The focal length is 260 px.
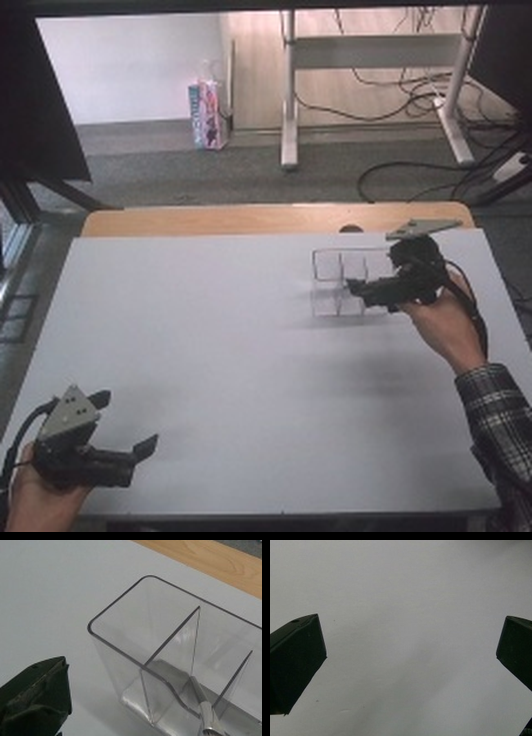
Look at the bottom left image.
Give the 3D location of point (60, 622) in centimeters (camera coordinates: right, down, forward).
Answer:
(-7.8, -1.7, 30.3)

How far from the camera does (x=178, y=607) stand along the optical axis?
17.8 centimetres

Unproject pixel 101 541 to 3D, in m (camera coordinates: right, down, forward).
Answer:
(-0.041, -0.141, 0.392)

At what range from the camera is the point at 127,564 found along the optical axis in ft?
1.16

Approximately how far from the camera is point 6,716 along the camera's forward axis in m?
0.06

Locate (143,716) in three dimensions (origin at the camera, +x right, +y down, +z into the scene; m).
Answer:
(0.011, 0.068, 0.216)

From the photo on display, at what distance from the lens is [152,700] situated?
161 mm

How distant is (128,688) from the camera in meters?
0.19

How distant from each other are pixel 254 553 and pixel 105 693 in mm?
1436

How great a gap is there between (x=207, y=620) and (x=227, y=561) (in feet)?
0.80

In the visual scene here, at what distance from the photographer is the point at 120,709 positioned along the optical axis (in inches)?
9.00

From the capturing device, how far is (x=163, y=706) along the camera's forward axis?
0.15 meters

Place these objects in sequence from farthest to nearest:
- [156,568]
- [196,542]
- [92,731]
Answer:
[196,542], [156,568], [92,731]

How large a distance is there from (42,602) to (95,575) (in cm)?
7.4

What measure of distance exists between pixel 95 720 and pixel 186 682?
8.7 centimetres

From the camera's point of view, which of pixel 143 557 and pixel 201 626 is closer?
pixel 201 626

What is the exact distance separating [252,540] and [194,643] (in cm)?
153.1

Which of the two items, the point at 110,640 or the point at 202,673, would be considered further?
the point at 202,673

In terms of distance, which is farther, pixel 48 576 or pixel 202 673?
pixel 48 576

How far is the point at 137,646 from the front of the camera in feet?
0.68

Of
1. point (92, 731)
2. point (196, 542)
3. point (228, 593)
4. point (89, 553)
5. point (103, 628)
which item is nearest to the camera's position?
point (103, 628)

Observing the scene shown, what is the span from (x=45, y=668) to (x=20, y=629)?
0.791 feet

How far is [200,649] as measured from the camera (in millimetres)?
197
